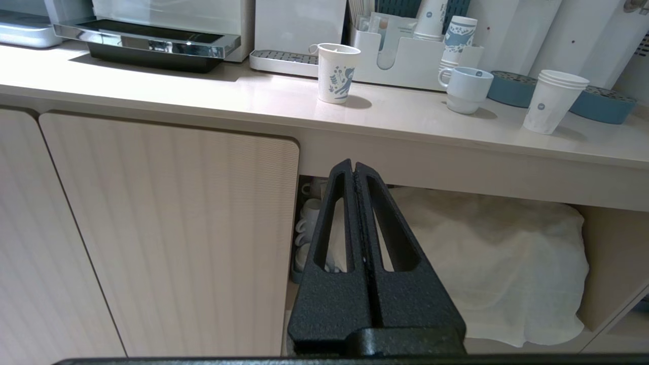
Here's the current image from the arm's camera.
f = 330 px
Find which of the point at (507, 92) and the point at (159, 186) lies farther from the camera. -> point at (507, 92)
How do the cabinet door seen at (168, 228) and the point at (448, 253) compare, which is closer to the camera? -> cabinet door seen at (168, 228)
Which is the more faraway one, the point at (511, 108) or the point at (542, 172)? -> point at (511, 108)
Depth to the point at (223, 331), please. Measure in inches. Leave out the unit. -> 32
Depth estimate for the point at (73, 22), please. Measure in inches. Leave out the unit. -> 25
